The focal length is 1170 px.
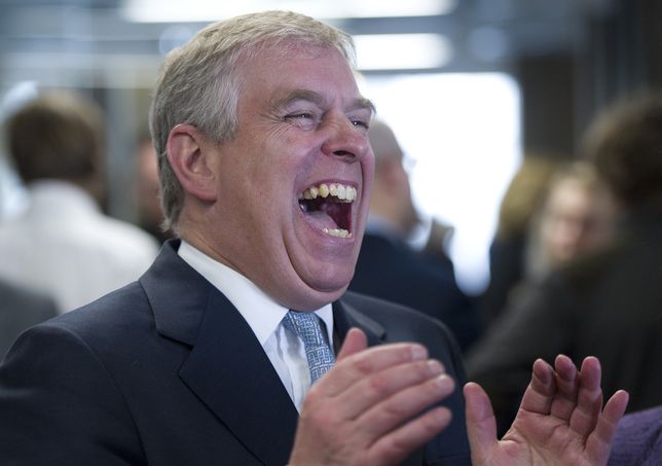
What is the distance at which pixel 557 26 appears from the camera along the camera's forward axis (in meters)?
9.72

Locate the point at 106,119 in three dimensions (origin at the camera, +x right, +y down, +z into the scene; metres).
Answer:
(-1.70, -0.85, 8.88)

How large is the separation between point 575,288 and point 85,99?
6236 millimetres

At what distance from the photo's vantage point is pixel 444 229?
585 centimetres

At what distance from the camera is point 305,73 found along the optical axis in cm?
188

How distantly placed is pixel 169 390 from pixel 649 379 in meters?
1.63

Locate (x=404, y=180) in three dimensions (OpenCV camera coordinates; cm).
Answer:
(24, -17, 378)

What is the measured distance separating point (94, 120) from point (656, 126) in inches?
69.4

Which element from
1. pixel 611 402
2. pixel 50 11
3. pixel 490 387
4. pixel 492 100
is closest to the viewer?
pixel 611 402

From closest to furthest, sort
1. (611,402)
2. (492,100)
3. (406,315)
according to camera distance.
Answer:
(611,402), (406,315), (492,100)

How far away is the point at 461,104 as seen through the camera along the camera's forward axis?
34.3 feet

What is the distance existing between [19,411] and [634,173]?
2276 millimetres

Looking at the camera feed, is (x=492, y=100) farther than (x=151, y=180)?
Yes

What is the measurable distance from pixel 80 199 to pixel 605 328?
1.62 metres

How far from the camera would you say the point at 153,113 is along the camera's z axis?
204 centimetres

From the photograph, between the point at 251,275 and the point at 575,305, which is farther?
the point at 575,305

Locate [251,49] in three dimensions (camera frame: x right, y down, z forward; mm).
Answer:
(-129, -296, 1899)

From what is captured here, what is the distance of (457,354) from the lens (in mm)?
2227

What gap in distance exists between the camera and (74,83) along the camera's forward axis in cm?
881

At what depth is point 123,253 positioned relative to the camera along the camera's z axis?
3.48 metres

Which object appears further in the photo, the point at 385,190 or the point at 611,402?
the point at 385,190

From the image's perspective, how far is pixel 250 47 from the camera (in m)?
1.90

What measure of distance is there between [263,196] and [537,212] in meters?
3.54
